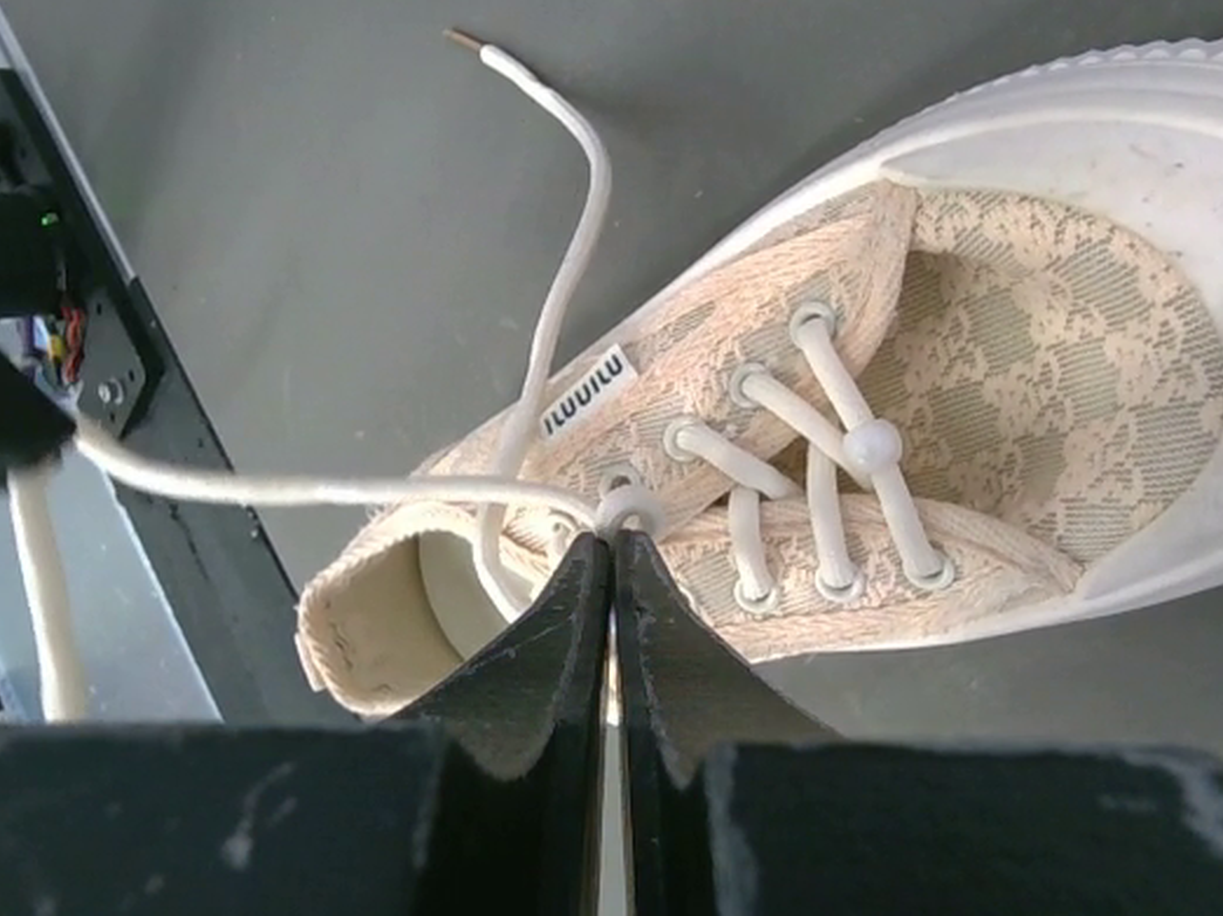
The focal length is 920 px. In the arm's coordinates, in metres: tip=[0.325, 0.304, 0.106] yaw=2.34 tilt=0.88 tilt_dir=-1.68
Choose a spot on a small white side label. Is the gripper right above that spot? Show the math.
Small white side label: pixel (615, 373)
Going straight down, the gripper lands at: (703, 511)
Error right in the image ≈ -0.025 m
Error up in the image ≈ 0.022 m
Image right, in the arm's axes = (cos(yaw), sin(yaw)) = (cos(2.34), sin(2.34)) = (-0.696, 0.718)
Image up, in the arm's axes = (-sin(yaw), cos(yaw)) = (-0.718, -0.696)
Move = error right * image right + error up * image up = -0.025 * (-0.696, 0.718) + 0.022 * (-0.718, -0.696) = (0.002, -0.033) m
New position = tip + move = (0.325, 0.304) + (0.002, -0.033) = (0.327, 0.271) m
Length of the move = sqrt(0.002^2 + (-0.033)^2) = 0.033 m
Lined up (within 0.02 m)? 0.033 >= 0.02, so no
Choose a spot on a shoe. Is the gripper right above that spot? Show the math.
Shoe: pixel (1071, 312)
Going straight down, the gripper lands at: (703, 511)
Error right in the image ≈ 0.055 m
Error up in the image ≈ 0.039 m
Image right, in the arm's axes = (cos(yaw), sin(yaw)) = (cos(2.34), sin(2.34)) = (-0.696, 0.718)
Image up, in the arm's axes = (-sin(yaw), cos(yaw)) = (-0.718, -0.696)
Move = error right * image right + error up * image up = 0.055 * (-0.696, 0.718) + 0.039 * (-0.718, -0.696) = (-0.066, 0.012) m
New position = tip + move = (0.325, 0.304) + (-0.066, 0.012) = (0.259, 0.316) m
Length of the move = sqrt((-0.066)^2 + 0.012^2) = 0.067 m
Lined up (within 0.02 m)? 0.067 >= 0.02, so no
